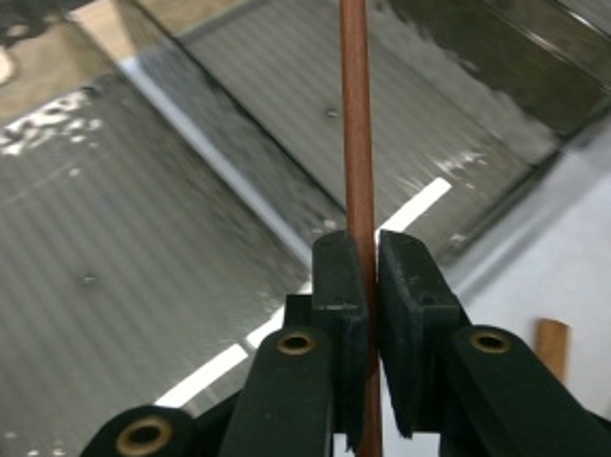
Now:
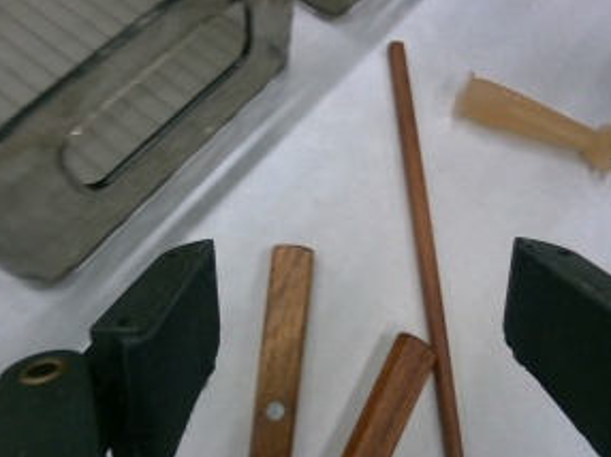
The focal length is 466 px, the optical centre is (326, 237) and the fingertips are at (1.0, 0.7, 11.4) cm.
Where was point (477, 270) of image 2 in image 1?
out of view
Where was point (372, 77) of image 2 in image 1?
[607, 199]
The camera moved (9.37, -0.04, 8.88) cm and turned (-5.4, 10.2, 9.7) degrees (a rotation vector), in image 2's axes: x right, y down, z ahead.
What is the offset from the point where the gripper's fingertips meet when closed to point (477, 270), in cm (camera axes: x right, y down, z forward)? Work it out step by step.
In image 1: out of view, so can't triangulate
Estimated depth ≈ 19.6 cm
Right of the camera = (x − centre x) × depth / focal length = (477 − 326) × 19.6 / 466 = 6.4 cm
Down from the camera = (y − centre y) × depth / focal length = (270 − 237) × 19.6 / 466 = 1.4 cm
Offset = (right, down, depth) − fingertips = (6.4, 1.4, 19.6) − (1.0, 0.7, 11.4) = (5.4, 0.7, 8.2) cm
Between the fingers? no
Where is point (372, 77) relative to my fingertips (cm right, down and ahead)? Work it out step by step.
In image 1: (607, 199)
Lens distortion: small
Without the rotation = (607, 199) rotated by (5.4, -10.2, -9.7) degrees = (495, 122)
Disparity in x = 495 − 372 = 123 px
Pixels from centre = 495 − 326 = 169 px
Depth = (focal length × move right − pixels from centre × move ahead) / disparity = (466 × 9.37 − 169 × 8.88) / 123 = (4366.42 − 1500.72) / 123 = 2865.7 / 123 = 23.3 cm
Right of the camera = (x − centre x) × depth / focal length = (372 − 326) × 23.3 / 466 = 2.3 cm
Down from the camera = (y − centre y) × depth / focal length = (77 − 237) × 23.3 / 466 = -8.0 cm
Offset = (right, down, depth) − fingertips = (2.3, -8.0, 23.3) − (1.0, 0.7, 11.4) = (1.3, -8.7, 11.9) cm
Between the fingers? no
